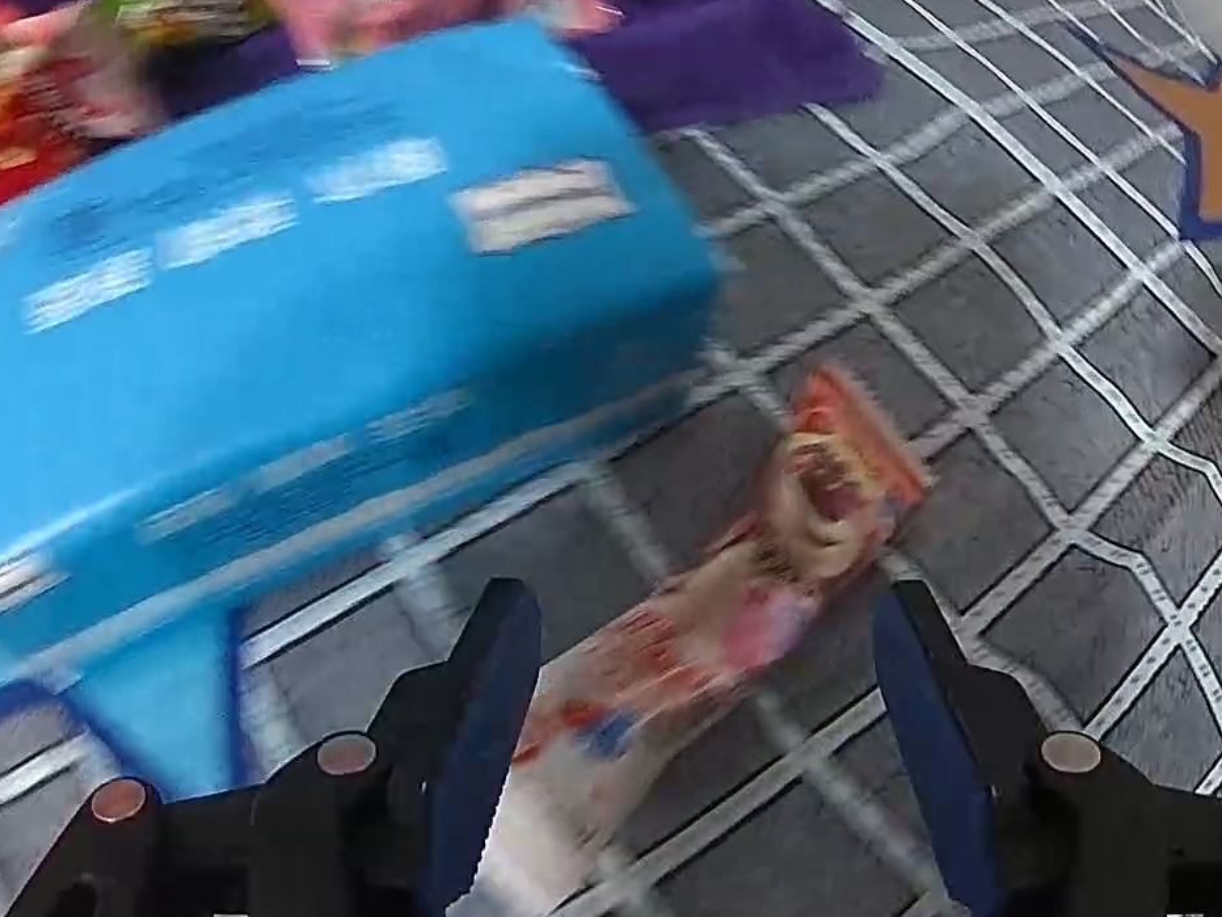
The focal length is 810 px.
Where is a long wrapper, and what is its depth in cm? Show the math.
Position in the image: (615, 705)
Endpoints: (639, 604), (740, 695)
Size in the image = √((740 - 639)² + (695 - 604)²) = 136 px
Real size ≈ 2.5 cm
Depth = focal length × real size / size in the image = 810 × 2.5 / 136 = 14.9 cm
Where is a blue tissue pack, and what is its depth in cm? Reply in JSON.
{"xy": [338, 307], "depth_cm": 11.5}
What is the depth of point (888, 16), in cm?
27.7
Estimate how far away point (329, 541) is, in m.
0.137
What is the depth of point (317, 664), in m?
0.139
